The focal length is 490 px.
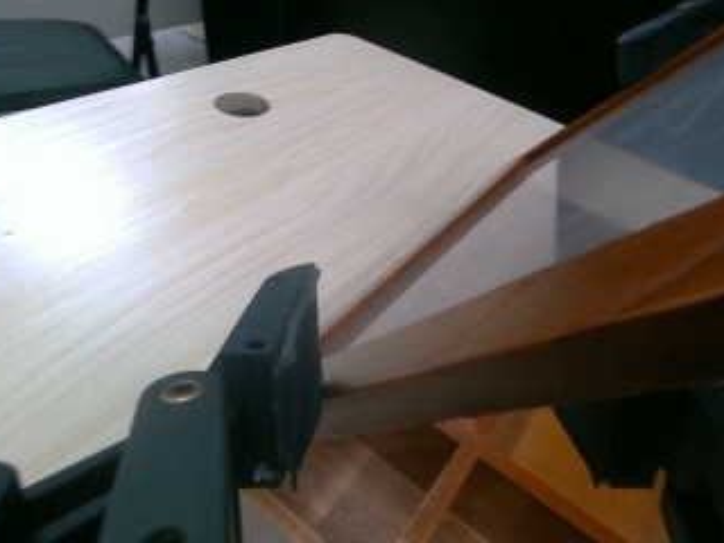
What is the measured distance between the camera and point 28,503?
6.4 centimetres

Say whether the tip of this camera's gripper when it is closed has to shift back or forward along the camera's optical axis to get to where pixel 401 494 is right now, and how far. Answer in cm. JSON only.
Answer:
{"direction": "forward", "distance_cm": 10.1}

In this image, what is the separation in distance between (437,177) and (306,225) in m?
0.131

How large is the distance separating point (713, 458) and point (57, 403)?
0.244 meters

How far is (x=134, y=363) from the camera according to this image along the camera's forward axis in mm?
242

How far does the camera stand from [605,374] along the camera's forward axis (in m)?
0.060

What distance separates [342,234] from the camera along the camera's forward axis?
0.336 m

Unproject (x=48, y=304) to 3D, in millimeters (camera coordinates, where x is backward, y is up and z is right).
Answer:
(-259, -17, -164)

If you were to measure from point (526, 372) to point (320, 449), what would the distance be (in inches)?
6.85

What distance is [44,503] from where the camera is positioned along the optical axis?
65mm

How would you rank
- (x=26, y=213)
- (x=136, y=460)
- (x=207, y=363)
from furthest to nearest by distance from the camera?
(x=26, y=213), (x=207, y=363), (x=136, y=460)

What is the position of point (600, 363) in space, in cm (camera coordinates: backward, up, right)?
(-5.9, -1.1, 2.9)

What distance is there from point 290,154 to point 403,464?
0.865 ft

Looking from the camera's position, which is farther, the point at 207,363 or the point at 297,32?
the point at 297,32

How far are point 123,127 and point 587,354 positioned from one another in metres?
0.414

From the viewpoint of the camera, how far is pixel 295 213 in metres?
0.343

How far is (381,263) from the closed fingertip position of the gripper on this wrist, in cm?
20.9

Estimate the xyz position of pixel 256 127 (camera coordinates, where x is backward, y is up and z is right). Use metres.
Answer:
(-0.421, 0.123, -0.090)

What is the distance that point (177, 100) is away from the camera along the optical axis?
17.08 inches

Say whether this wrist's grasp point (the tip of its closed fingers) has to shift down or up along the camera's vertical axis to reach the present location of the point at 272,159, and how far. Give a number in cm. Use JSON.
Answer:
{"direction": "up", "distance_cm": 9.5}

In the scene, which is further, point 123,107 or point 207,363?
point 123,107

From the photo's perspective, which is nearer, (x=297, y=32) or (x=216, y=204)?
(x=216, y=204)

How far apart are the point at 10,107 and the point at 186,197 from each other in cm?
71.9

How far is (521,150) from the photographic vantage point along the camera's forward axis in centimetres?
46.8

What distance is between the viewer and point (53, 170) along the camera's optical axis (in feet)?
1.111

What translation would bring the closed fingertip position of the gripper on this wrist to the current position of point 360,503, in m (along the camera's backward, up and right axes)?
(-0.095, -0.092, -0.014)

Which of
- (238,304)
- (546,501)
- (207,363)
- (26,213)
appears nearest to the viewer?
(546,501)
